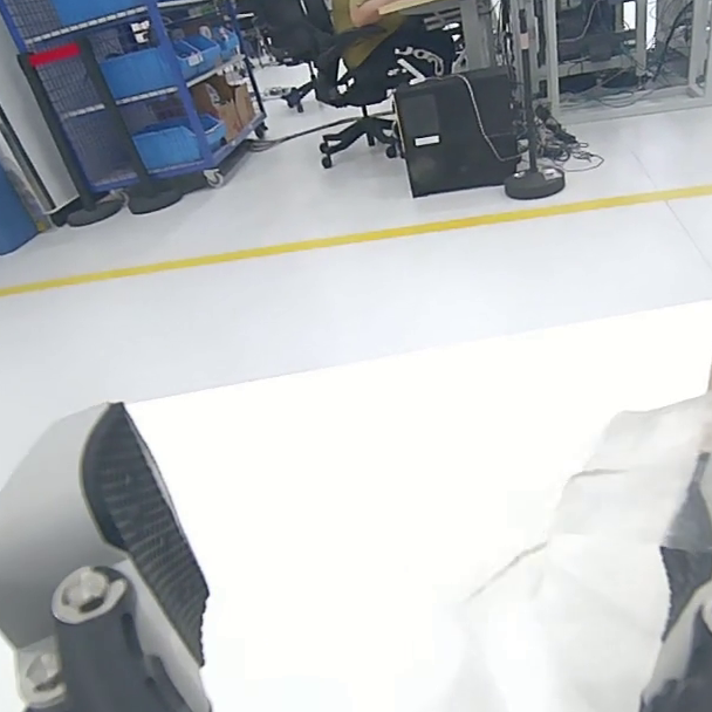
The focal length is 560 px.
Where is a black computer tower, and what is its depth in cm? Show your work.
Location: (456, 123)
Opposite edges: (403, 141), (514, 123)
Apparent span = √((514 - 403)² + (141 - 123)²) = 112 px
True span ≈ 48.3 cm
Depth = focal length × true span / apparent span = 560 × 48.3 / 112 = 241.5 cm
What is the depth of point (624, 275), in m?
1.732
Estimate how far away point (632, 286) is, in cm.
167.3
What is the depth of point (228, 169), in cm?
354.8
